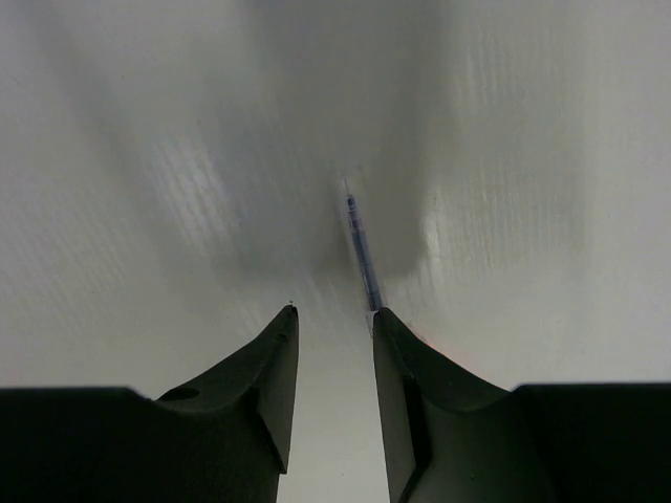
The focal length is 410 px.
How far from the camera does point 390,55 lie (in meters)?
0.129

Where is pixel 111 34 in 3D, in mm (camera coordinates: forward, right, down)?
(129, -73, -71)

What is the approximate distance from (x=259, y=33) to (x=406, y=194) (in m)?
0.071

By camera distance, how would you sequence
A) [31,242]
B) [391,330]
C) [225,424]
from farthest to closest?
1. [31,242]
2. [391,330]
3. [225,424]

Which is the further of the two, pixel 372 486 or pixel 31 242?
pixel 372 486

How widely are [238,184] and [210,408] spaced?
0.335ft

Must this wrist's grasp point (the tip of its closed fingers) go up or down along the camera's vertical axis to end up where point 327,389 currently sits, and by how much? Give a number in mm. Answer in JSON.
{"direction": "down", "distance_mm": 39}

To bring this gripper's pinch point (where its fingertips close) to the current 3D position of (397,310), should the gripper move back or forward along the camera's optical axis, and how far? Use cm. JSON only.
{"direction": "forward", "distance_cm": 1.9}

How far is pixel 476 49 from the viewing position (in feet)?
0.417

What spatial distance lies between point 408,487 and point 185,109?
129 mm

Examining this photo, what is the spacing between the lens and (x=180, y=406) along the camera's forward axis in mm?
66

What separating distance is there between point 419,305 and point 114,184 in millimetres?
125

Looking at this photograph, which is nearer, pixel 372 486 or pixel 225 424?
pixel 225 424

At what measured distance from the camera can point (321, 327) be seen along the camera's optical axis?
0.173 meters

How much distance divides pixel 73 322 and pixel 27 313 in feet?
0.065

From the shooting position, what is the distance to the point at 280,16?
0.126m

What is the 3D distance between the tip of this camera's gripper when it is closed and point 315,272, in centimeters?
2.2

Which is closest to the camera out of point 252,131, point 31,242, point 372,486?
point 252,131

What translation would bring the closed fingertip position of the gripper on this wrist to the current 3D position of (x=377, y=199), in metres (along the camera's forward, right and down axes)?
(0.000, 0.015, -0.042)

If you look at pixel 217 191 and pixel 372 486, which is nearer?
pixel 217 191

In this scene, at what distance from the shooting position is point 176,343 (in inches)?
7.09

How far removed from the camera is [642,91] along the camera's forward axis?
130mm

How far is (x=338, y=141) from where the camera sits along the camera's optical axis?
0.141 meters

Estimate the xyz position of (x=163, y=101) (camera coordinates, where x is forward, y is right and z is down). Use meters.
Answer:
(0.137, -0.060, -0.052)

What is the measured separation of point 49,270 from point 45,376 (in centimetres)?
6.0

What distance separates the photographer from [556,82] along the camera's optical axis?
0.130 m

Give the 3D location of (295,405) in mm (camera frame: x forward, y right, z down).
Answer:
(192, -22, 69)
